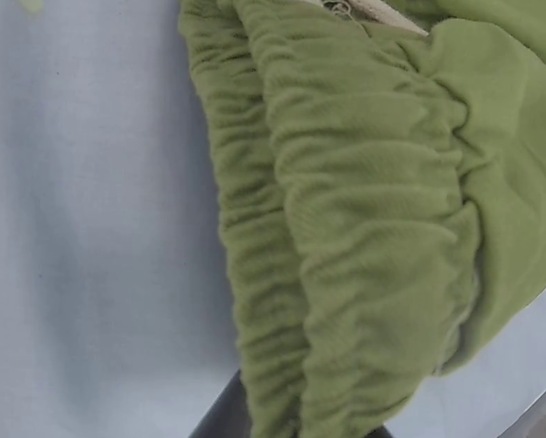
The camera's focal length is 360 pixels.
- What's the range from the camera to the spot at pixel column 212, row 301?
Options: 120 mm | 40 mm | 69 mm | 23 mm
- 120 mm
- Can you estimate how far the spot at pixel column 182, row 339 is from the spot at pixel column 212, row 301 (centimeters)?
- 1.6 cm
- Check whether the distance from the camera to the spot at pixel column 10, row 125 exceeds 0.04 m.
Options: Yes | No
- Yes
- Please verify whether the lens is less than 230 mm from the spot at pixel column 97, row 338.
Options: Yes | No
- Yes
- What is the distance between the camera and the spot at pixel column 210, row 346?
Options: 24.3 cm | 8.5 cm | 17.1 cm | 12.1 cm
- 12.1 cm
